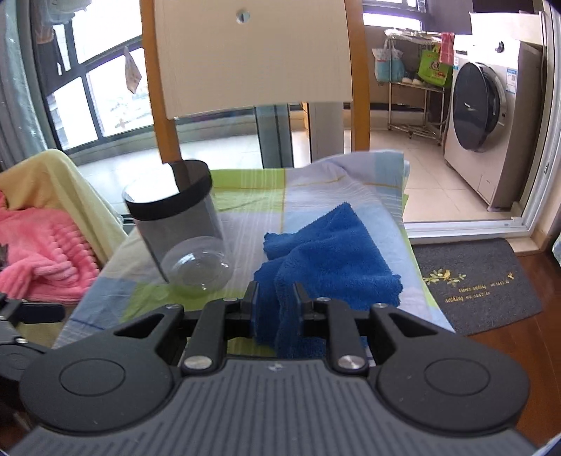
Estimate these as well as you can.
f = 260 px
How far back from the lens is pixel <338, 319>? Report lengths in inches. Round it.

The depth is 3 inches.

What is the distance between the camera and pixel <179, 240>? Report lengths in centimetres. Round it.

Somewhere near 23 centimetres.

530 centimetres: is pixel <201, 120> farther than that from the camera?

no

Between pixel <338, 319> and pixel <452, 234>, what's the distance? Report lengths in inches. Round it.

Somewhere around 40 inches.

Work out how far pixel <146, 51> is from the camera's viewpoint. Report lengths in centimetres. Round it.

Roughly 35 centimetres.

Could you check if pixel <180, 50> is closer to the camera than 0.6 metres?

yes

